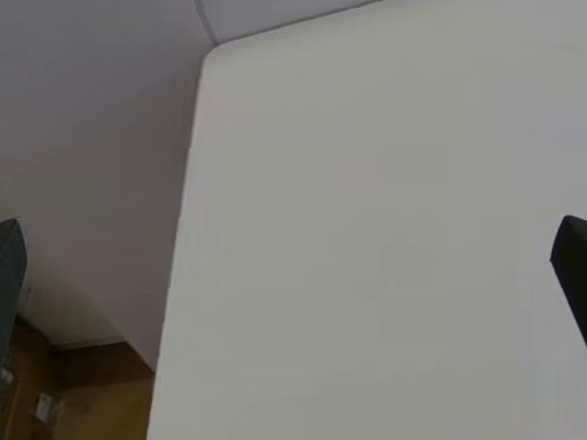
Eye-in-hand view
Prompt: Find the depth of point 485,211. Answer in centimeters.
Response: 58cm

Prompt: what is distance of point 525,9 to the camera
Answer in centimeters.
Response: 73cm

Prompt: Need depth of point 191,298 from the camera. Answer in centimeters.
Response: 60cm

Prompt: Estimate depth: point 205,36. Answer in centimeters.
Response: 85cm

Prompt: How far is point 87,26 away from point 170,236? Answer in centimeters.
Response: 39cm

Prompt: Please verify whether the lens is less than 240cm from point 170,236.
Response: Yep

